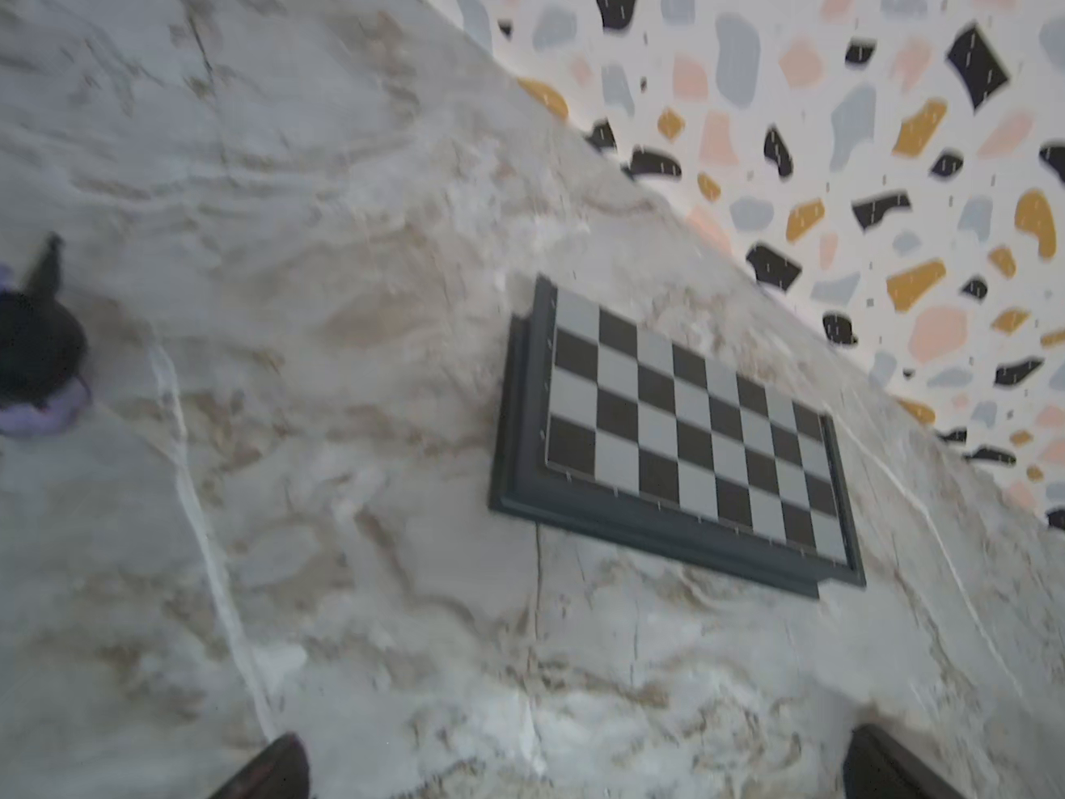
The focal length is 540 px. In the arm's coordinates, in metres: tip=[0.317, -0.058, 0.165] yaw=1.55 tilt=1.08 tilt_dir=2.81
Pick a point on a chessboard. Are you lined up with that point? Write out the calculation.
Chessboard: at (657, 454)
Where the gripper would land if lowered straight down: (367, 778)
Error right in the image ≈ 0.118 m
Error up in the image ≈ 0.142 m
Image right, in the arm's axes = (cos(yaw), sin(yaw)) = (cos(1.55), sin(1.55)) = (0.021, 1.000)
Image up, in the arm's axes = (-sin(yaw), cos(yaw)) = (-1.000, 0.021)
Move = error right * image right + error up * image up = 0.118 * (0.021, 1.000) + 0.142 * (-1.000, 0.021) = (-0.140, 0.121) m
Target = tip + move = (0.317, -0.058) + (-0.140, 0.121) = (0.177, 0.063) m
Distance to move = sqrt((-0.140)^2 + 0.121^2) = 0.185 m
Lined up (within 0.02 m)? 0.185 >= 0.02, so no
